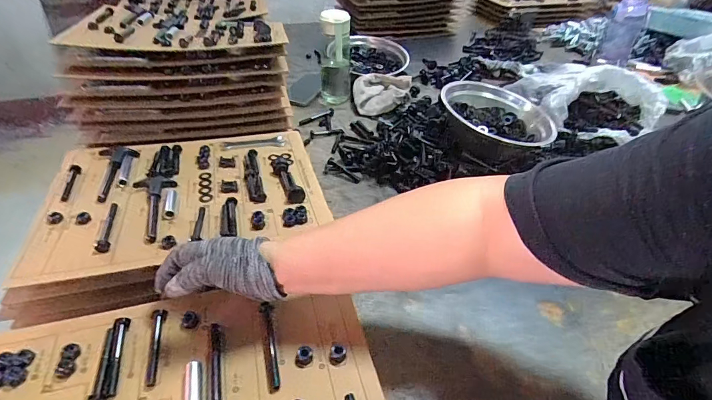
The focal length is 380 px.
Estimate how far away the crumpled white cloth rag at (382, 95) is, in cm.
93.9
